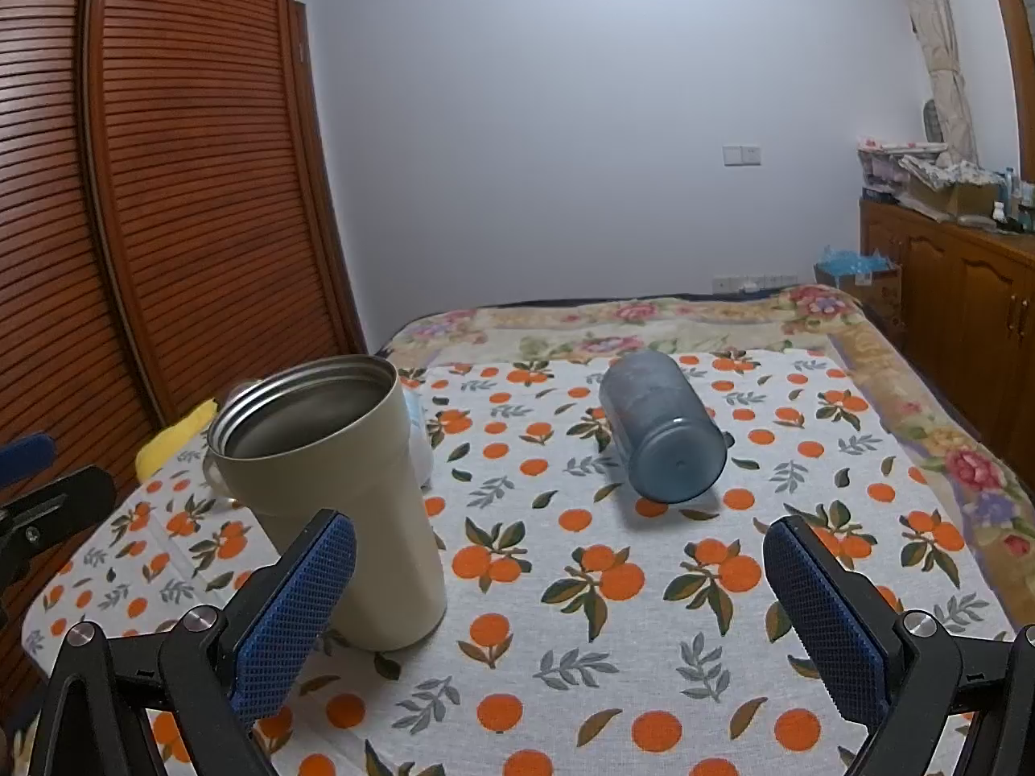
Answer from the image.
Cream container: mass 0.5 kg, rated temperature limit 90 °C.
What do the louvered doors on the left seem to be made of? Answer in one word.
Wood
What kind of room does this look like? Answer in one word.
Bedroom
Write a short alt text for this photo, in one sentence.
A robot gripper reaches over a patterned cloth with an open cream container and a blue-grey bottle lying on its side.
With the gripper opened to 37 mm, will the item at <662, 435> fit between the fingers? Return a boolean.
False
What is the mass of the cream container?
The cream container has a mass of 0.5 kg.
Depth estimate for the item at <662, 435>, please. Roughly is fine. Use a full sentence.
Seen from the camera, the item at <662, 435> lies at a depth of 281 mm.
